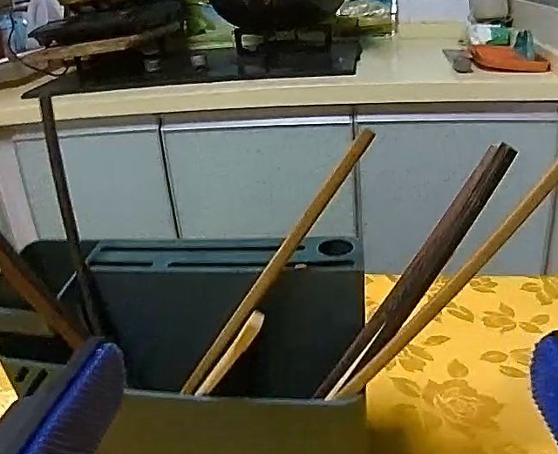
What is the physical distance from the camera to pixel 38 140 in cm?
104.9

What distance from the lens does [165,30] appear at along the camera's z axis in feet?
4.043

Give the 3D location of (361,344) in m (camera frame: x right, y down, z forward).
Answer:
(0.042, 0.061, 0.272)

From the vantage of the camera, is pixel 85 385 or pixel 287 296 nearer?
pixel 85 385

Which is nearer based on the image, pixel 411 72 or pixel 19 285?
pixel 19 285

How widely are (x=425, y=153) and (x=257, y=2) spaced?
436 millimetres

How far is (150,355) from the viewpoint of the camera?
30.7cm

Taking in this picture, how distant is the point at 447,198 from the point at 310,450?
770mm

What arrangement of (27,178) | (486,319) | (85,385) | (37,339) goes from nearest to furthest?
(85,385), (37,339), (486,319), (27,178)

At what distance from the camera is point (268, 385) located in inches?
11.96

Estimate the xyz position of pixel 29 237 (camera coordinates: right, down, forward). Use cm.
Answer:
(-59.4, 3.2, 118.0)

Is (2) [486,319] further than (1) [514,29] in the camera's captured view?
No

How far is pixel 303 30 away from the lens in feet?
3.893

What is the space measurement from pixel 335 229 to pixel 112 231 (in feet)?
1.555

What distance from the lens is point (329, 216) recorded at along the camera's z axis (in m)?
1.016

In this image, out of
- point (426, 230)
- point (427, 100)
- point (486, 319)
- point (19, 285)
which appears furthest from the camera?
point (426, 230)

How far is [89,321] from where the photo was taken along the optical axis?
289 millimetres

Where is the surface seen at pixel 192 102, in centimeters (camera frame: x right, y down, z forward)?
(-16.1, -22.5, 95.6)

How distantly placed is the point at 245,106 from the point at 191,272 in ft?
2.343

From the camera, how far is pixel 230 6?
1.035 meters

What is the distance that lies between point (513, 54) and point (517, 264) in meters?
0.419

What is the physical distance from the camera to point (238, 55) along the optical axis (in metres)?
1.177

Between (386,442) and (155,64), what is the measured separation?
3.070 ft
